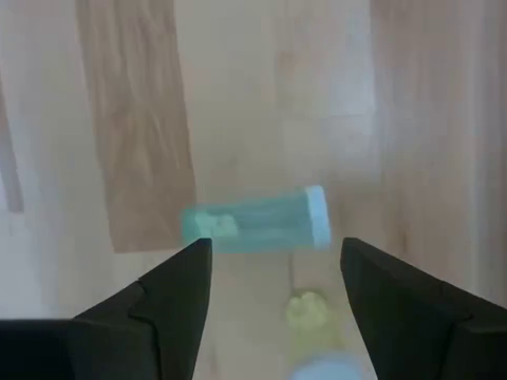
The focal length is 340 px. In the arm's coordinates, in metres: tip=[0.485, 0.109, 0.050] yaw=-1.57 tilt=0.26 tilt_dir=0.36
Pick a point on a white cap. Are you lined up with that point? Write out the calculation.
White cap: pixel (318, 216)
Spot straight below the gripper: (280, 216)
Gap right in the image: about 0.018 m
Gap up in the image: about 0.000 m
Image right, in the arm's axes = (cos(yaw), sin(yaw)) = (cos(-1.57), sin(-1.57)) = (0.001, -1.000)
Image up, in the arm's axes = (-sin(yaw), cos(yaw)) = (1.000, 0.001)
Move = gap right * image right + gap up * image up = 0.018 * (0.001, -1.000) + 0.000 * (1.000, 0.001) = (0.000, -0.018) m
Target = tip + move = (0.485, 0.109) + (0.000, -0.018) = (0.485, 0.091) m
Distance to move = sqrt(0.000^2 + (-0.018)^2) = 0.018 m
Lined up (within 0.02 m)? 0.018 < 0.02, so yes
